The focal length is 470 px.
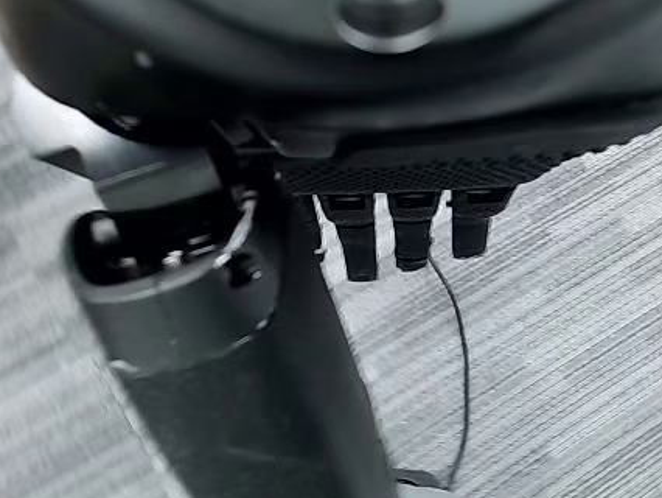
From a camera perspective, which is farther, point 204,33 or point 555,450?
point 555,450

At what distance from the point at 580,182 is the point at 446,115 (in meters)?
0.720

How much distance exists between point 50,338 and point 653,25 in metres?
0.680

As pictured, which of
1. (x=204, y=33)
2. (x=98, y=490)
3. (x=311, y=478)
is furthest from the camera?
(x=98, y=490)

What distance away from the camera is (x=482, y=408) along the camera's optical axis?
611 millimetres

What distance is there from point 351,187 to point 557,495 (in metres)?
0.686

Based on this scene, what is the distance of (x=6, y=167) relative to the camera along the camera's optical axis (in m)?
0.637

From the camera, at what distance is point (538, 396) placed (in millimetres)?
615

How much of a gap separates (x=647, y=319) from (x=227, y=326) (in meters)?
0.753

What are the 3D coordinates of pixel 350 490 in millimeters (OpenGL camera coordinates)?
(3, -41, -75)

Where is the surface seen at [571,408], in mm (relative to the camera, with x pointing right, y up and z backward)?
(332, -220, -613)

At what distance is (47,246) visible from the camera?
62.1 cm

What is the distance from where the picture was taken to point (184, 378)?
6.2 cm

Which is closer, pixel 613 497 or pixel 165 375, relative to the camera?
pixel 165 375

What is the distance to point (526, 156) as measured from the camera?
67 mm

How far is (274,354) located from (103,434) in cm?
62.1

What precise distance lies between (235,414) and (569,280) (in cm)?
68.5

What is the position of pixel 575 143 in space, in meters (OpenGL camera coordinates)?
(0.032, 0.014, -0.063)

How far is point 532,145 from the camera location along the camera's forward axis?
6.3 centimetres

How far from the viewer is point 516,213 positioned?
67.2cm

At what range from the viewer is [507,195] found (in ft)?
0.332

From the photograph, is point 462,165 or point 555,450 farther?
point 555,450

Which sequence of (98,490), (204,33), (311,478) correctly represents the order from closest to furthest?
(204,33) → (311,478) → (98,490)
